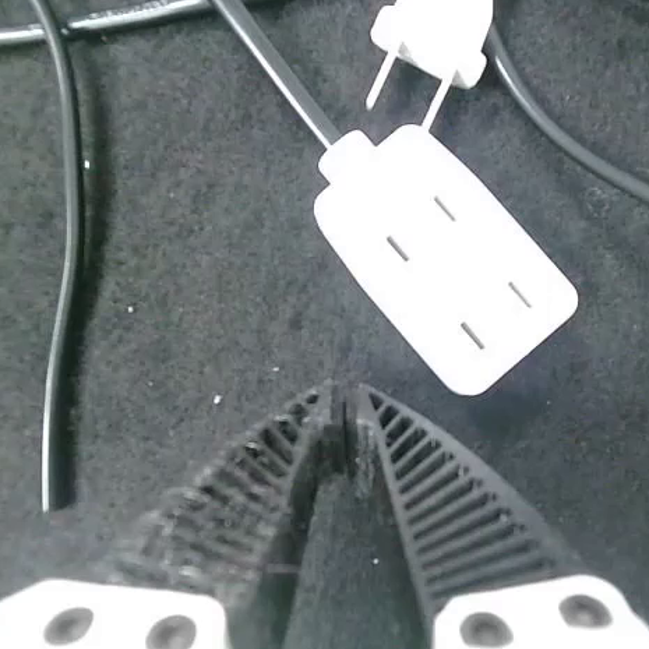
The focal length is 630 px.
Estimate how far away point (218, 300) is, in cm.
13.7
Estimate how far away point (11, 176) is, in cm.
14.0
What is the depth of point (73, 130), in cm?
14.0
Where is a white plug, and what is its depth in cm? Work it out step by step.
Pixel: (436, 30)
Endpoints: (387, 54), (484, 60)
Apparent span = √((484 - 387)² + (60 - 54)²) = 97 px
Physical span ≈ 2.1 cm
Depth = focal length · physical span / apparent span = 630 · 2.1 / 97 = 13.6 cm
